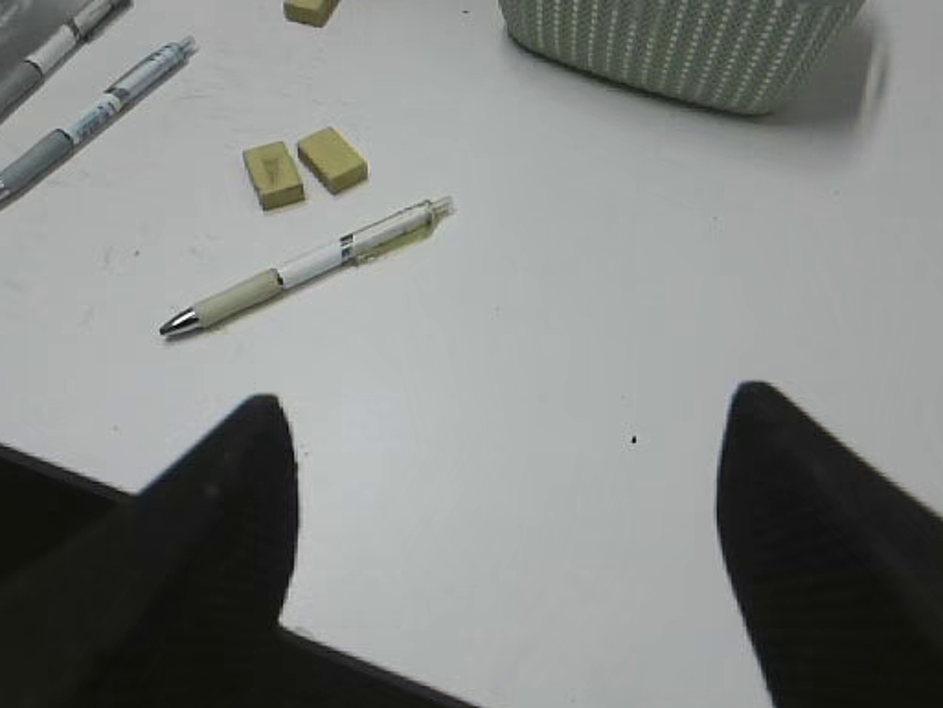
Compared with the right side of the image, does the left side show more or less of the yellow-brown eraser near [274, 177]?
(1) less
(2) more
2
In the camera view, is neither 'the gripper is right of the yellow-brown eraser' nor 'the yellow-brown eraser is left of the gripper' false?
(1) yes
(2) no
1
